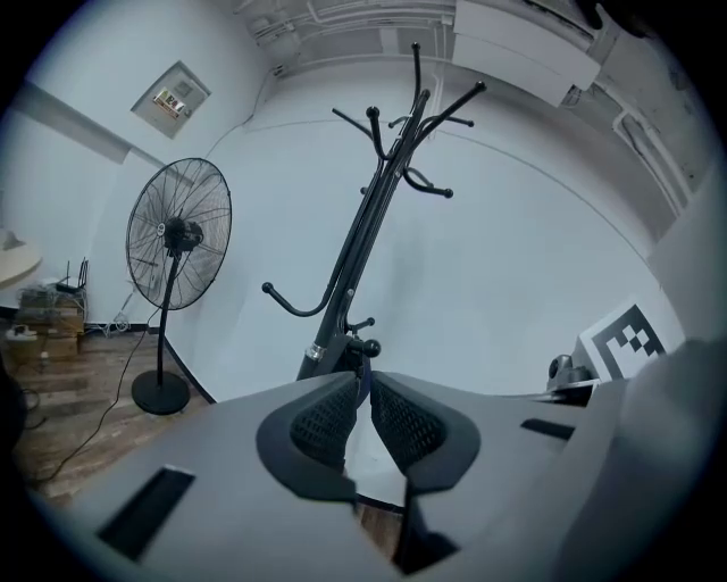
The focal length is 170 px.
From the look of it, the rack at <365, 226> is 32.2 centimeters from the camera.
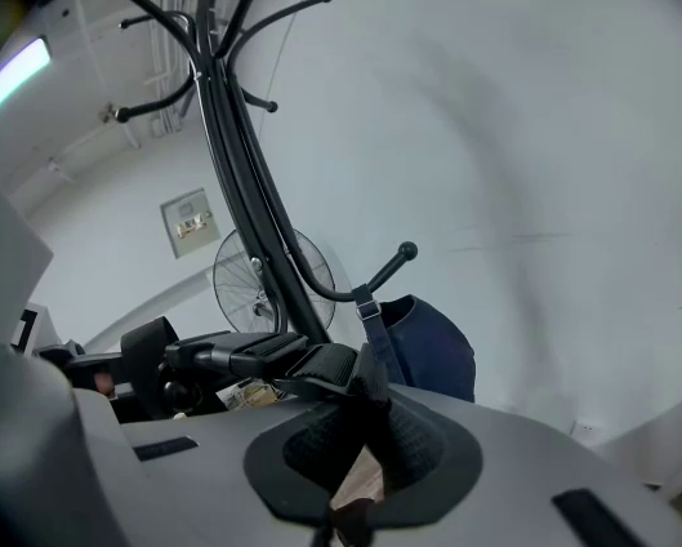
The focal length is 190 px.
From the look of it, the spot at <273, 241> is 19.1 centimeters from the camera.
